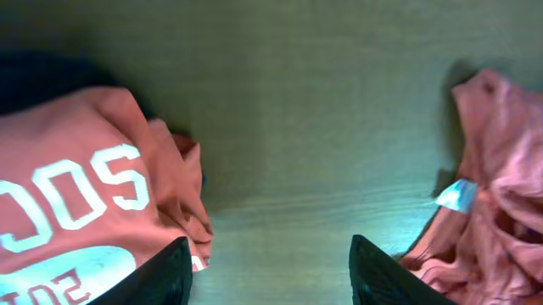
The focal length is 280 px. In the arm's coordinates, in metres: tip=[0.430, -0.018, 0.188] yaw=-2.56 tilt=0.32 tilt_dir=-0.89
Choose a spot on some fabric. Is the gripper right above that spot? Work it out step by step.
Fabric: pixel (476, 255)
Going straight down, the gripper lands at: (277, 158)
Offset right in the image ≈ 0.217 m
Offset up in the image ≈ -0.102 m
Image right, in the arm's axes = (cos(yaw), sin(yaw)) = (cos(-2.56), sin(-2.56)) = (-0.836, -0.549)
Image up, in the arm's axes = (-sin(yaw), cos(yaw)) = (0.549, -0.836)
Move = offset right × image right + offset up × image up = 0.217 × (-0.836, -0.549) + (-0.102) × (0.549, -0.836) = (-0.237, -0.034) m
New position = tip + move = (0.430, -0.018) + (-0.237, -0.034) = (0.193, -0.052) m
Length of the move = √((-0.237)² + (-0.034)²) = 0.239 m
Lined up (within 0.02 m)? 0.239 ≥ 0.02, so no
